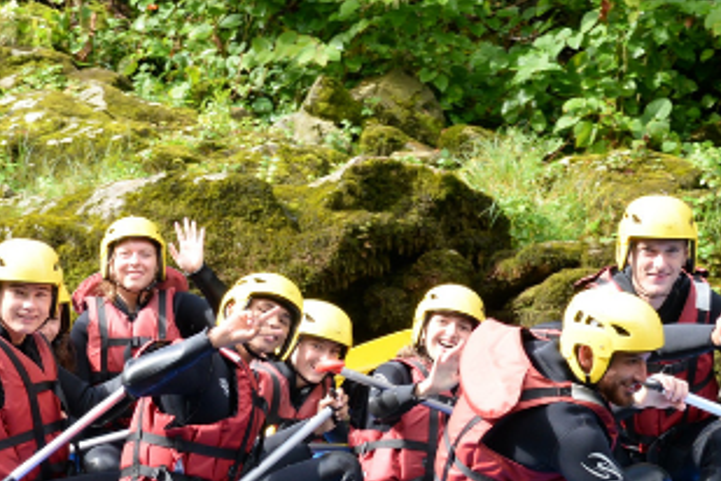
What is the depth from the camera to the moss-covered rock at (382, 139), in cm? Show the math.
Opposite edges: (359, 136), (408, 140)
Actual span parallel to the image plane ≈ 34.6 cm
Span in pixels = √((408 - 359)² + (140 - 136)²) = 49 px
Focal length ≈ 1320 px
Depth = focal length × actual span / span in pixels = 1320 × 34.6 / 49 = 932.1 cm
